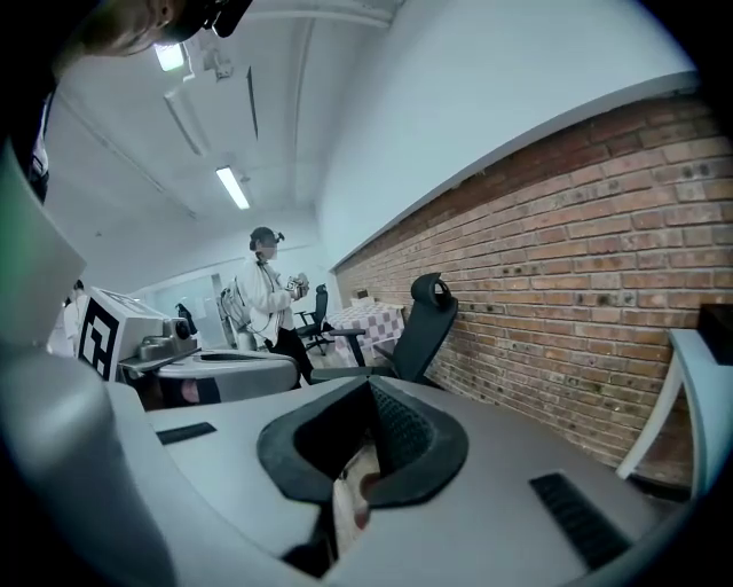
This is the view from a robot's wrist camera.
> Could you work out the distance between point (354, 138) and point (402, 226)?
1) 0.51 m
2) 0.26 m
3) 1.00 m
4) 0.13 m
3)
> Given 2 m, is point (354, 138) nearer the camera than that?
1) Yes
2) No
1)
> Tell me the distance between the camera and point (255, 194).
1) 0.65 m
2) 5.56 m
3) 1.32 m
4) 2.71 m
4)
> What is the depth value of point (369, 253)?
1) 1.05 m
2) 1.96 m
3) 3.65 m
2)
> Range to point (293, 283)?
1) 1.39 m
2) 0.63 m
1)
> Point (462, 217) is how far from the camera?
1) 0.46 m
2) 0.80 m
2)
> I'd like to know the distance between point (313, 317) and point (462, 217).
1) 2.75 m
2) 1.46 m
3) 5.18 m
4) 0.78 m
1)
> In this picture, how far from the camera is point (402, 226)?
1) 1.88 m
2) 1.27 m
2)
